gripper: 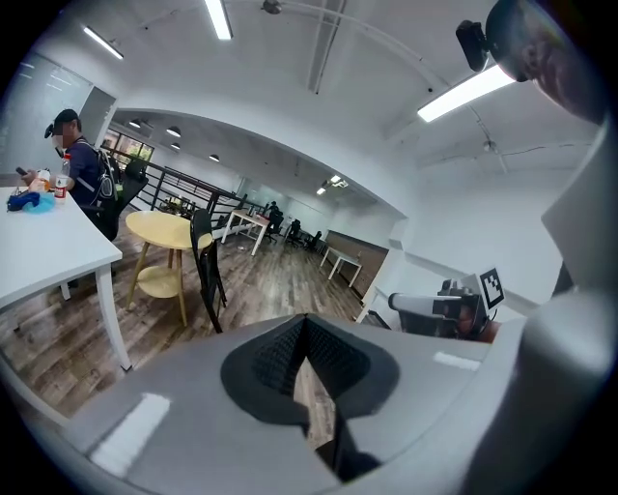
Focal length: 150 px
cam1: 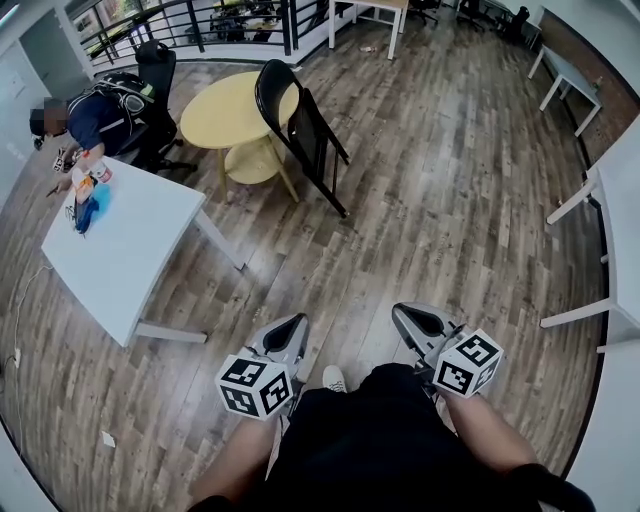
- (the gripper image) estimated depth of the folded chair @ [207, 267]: 0.78 m
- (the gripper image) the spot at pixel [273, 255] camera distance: 3.74 m
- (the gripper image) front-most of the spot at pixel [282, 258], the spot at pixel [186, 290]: the spot at pixel [186, 290]
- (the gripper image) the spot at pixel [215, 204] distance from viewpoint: 2.37 m
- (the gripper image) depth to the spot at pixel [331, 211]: 6.02 m
